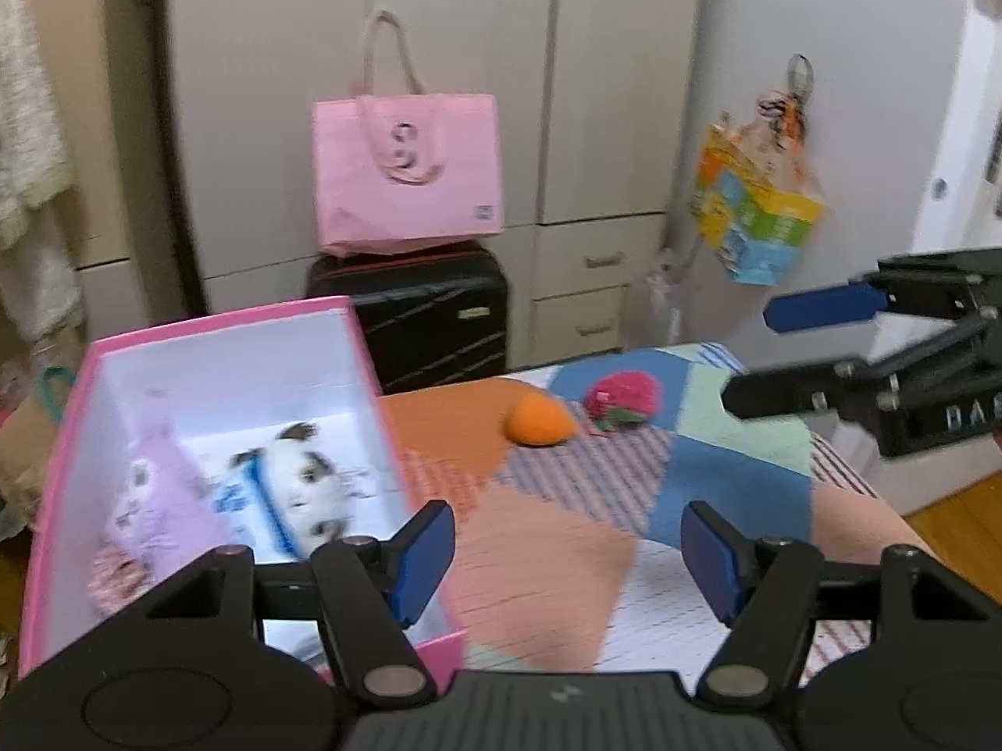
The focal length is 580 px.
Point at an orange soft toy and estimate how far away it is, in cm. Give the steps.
Position in the image: (540, 421)
Edges: (509, 439), (564, 405)
Size in the image = √((564 − 509)² + (439 − 405)²) = 65 px
Real size ≈ 5.1 cm
Depth = focal length × real size ÷ size in the image = 580 × 5.1 ÷ 65 = 45.5 cm
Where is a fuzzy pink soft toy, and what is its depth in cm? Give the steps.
Position in the image: (618, 400)
Edges: (585, 408), (660, 391)
Size in the image = √((660 − 585)² + (408 − 391)²) = 77 px
Real size ≈ 6.5 cm
Depth = focal length × real size ÷ size in the image = 580 × 6.5 ÷ 77 = 49.0 cm
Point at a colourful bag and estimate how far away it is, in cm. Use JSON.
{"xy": [409, 174], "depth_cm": 91.9}
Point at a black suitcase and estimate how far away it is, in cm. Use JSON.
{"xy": [431, 311], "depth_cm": 96.2}
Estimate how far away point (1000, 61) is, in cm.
59.9
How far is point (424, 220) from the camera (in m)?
0.94
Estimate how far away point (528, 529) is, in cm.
39.3
